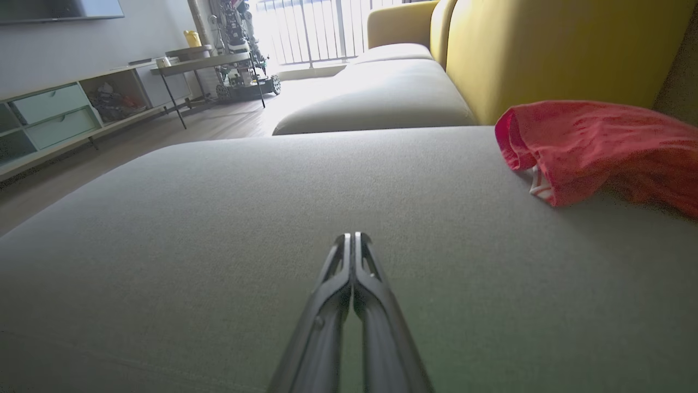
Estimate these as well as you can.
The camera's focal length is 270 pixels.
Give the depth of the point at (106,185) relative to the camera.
About 45.1 cm.
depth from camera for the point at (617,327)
About 16.8 cm.
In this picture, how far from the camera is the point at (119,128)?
About 245.8 cm.
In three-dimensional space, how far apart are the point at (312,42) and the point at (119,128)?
About 244.9 cm.
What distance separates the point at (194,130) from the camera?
About 216.6 cm.
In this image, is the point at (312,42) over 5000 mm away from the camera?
No.
